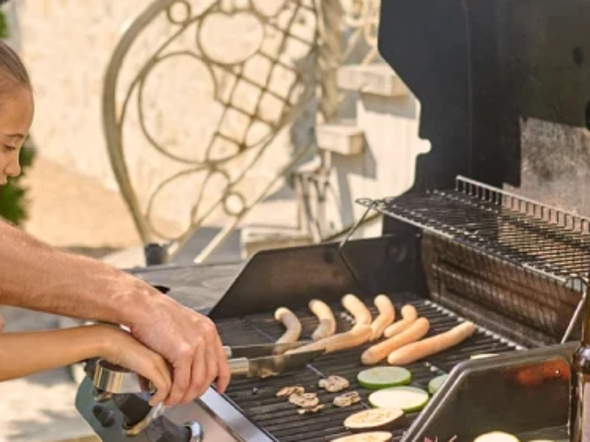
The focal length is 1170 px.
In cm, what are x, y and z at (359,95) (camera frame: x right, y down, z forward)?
(25, -50, 459)

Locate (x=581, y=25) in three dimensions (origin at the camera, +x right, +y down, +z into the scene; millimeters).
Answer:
(579, -395, 2353)

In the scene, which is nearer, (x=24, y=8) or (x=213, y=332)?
(x=213, y=332)

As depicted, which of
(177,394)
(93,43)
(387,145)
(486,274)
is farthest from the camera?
(93,43)

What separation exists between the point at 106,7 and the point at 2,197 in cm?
373

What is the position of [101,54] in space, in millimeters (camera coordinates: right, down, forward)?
(-1634, -1407, 9782)

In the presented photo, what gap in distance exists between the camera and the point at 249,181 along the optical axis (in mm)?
7363

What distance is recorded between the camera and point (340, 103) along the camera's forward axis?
5138 millimetres

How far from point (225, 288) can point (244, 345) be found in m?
0.36

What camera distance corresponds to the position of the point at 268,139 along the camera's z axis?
16.2 feet

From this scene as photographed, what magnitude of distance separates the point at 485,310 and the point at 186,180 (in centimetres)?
584

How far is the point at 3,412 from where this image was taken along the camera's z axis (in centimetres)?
461

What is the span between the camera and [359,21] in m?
4.73

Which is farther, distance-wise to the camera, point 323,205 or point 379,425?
point 323,205

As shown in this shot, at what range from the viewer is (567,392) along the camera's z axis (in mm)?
2073

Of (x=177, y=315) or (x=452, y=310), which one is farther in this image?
(x=452, y=310)

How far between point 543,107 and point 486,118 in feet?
0.70

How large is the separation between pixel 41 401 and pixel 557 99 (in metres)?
2.89

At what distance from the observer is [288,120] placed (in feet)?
16.5

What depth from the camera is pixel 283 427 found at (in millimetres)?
2135

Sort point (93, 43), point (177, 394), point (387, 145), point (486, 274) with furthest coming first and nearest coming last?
point (93, 43), point (387, 145), point (486, 274), point (177, 394)

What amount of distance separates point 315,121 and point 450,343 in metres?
2.97

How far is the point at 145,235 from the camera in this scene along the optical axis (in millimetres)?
4711
